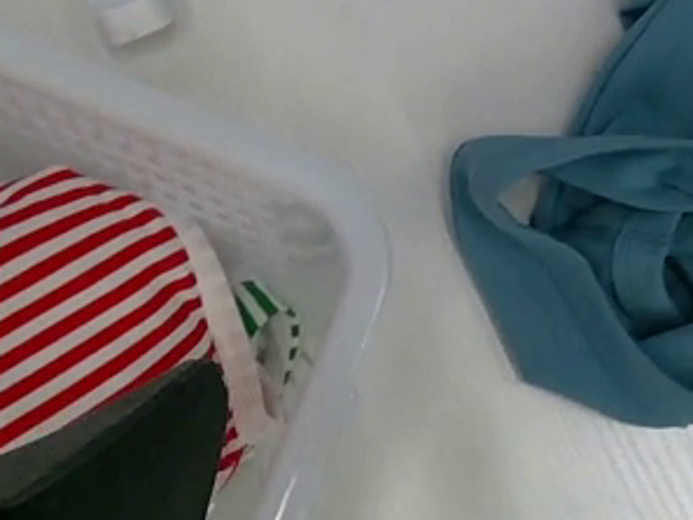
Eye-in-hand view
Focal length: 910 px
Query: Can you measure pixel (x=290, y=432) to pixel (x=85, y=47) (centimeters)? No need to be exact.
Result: 22
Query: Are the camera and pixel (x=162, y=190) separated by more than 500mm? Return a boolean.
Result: False
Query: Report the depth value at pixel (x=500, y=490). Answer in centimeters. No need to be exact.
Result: 36
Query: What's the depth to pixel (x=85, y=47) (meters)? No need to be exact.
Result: 0.41
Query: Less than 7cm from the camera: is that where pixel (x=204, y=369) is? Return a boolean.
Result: False
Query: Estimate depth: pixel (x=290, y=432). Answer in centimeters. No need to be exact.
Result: 28
